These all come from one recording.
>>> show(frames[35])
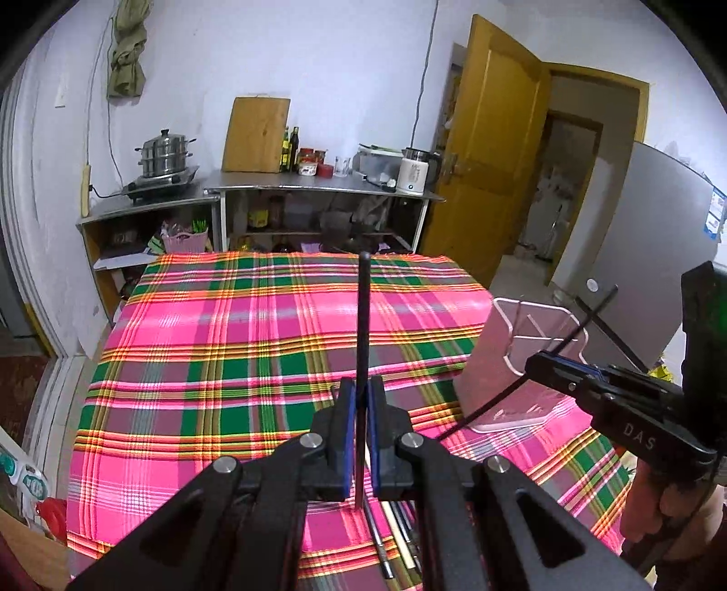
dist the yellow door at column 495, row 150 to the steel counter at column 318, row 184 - 1.12 m
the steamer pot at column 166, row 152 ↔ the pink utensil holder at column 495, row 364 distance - 1.38 m
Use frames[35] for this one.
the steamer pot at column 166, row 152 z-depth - 0.86 m
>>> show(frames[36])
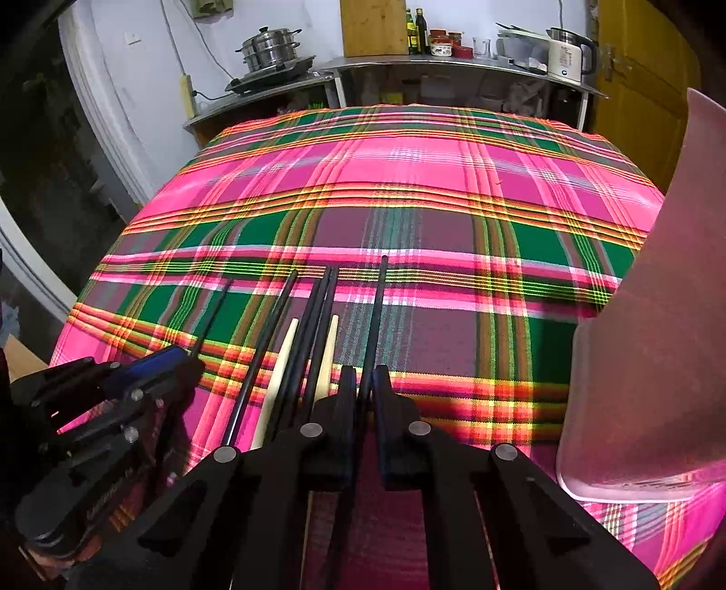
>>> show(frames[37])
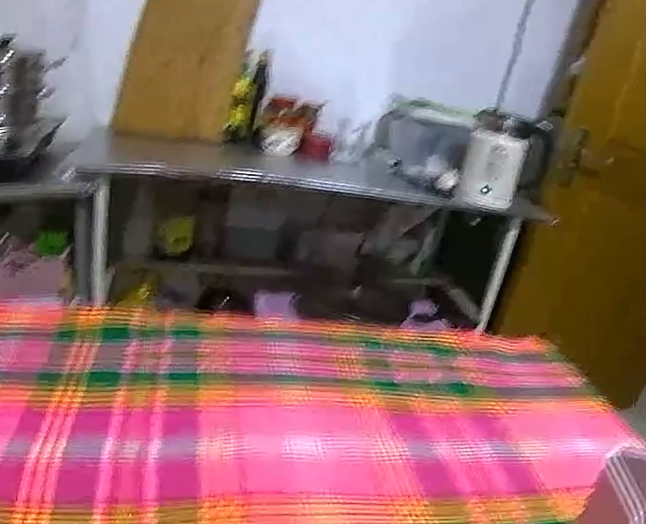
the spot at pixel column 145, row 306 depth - 1.58 m
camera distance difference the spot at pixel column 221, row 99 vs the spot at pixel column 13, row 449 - 1.10 m
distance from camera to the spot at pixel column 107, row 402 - 0.44 m
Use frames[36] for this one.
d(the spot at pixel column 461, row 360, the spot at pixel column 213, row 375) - 0.13 m
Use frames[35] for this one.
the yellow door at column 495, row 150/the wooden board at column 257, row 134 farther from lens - The yellow door
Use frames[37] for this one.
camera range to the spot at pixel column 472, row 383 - 0.56 m
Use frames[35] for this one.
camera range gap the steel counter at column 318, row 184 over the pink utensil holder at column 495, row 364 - 0.90 m
